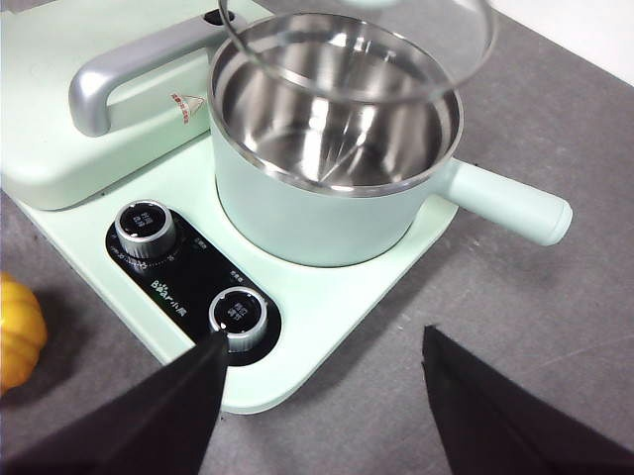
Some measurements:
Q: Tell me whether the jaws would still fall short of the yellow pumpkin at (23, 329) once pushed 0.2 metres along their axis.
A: No.
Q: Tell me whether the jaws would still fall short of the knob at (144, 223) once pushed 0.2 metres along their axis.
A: No.
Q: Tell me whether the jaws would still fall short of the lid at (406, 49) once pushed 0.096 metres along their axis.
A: Yes.
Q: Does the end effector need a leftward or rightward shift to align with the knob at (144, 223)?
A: Left.
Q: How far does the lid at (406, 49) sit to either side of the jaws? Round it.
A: Right by 5 centimetres.
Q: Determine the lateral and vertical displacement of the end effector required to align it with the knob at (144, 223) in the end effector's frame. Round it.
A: Left by 11 centimetres, then down by 2 centimetres.
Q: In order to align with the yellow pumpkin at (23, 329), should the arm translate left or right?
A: Left.
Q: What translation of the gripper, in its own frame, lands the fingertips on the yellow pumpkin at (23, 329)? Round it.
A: Left by 18 centimetres, then down by 8 centimetres, then forward by 12 centimetres.
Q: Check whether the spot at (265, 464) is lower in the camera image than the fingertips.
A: Yes.
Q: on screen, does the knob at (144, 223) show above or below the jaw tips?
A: Above.
